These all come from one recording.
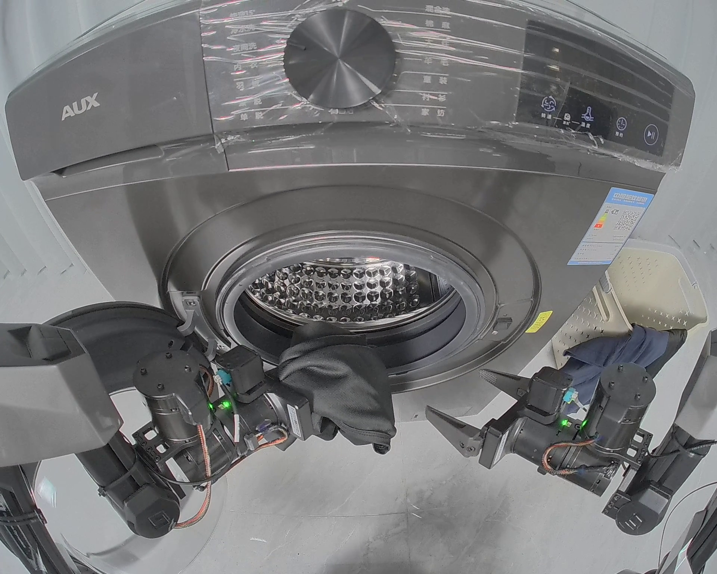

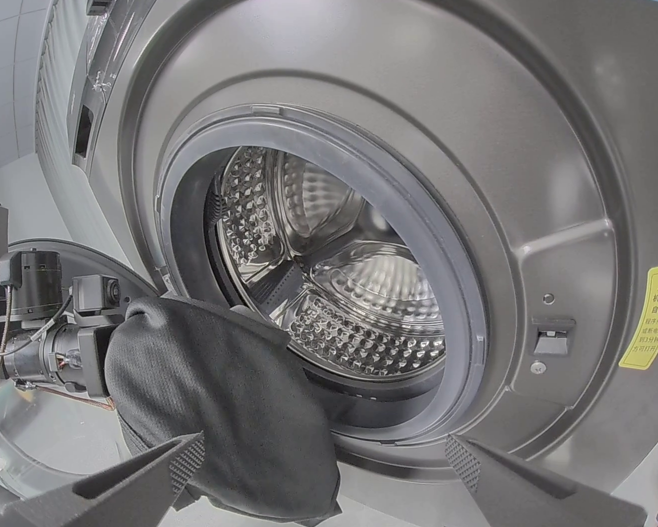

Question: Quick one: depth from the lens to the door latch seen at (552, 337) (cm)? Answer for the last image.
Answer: 9.9

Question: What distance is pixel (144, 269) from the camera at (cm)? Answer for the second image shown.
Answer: 32.0

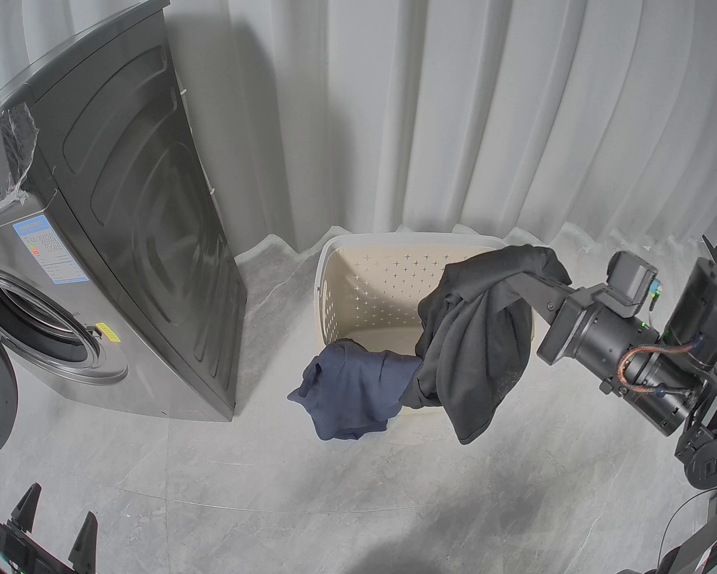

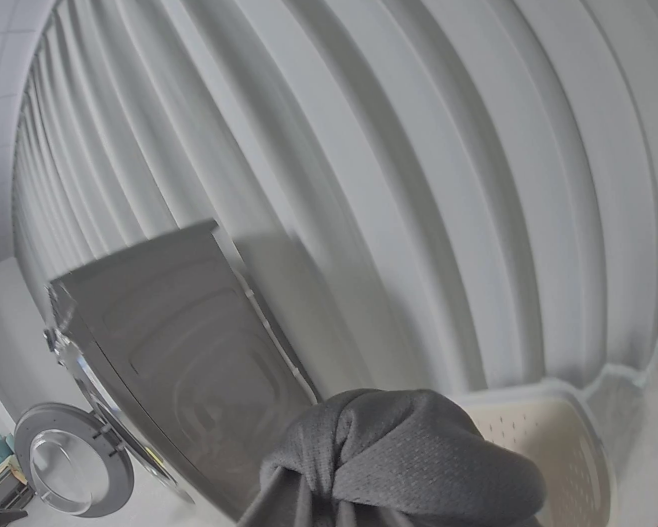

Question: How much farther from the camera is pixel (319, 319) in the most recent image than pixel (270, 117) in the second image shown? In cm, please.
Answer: 68.1

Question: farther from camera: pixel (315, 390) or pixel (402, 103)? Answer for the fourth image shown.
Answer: pixel (315, 390)

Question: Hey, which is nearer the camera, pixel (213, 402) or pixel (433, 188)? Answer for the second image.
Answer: pixel (433, 188)

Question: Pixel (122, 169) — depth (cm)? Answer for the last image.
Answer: 85.5

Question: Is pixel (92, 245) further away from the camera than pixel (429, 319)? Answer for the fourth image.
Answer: Yes

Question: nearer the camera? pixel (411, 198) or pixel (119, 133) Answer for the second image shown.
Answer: pixel (411, 198)

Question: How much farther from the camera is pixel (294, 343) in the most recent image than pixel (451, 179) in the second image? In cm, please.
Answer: 67.4

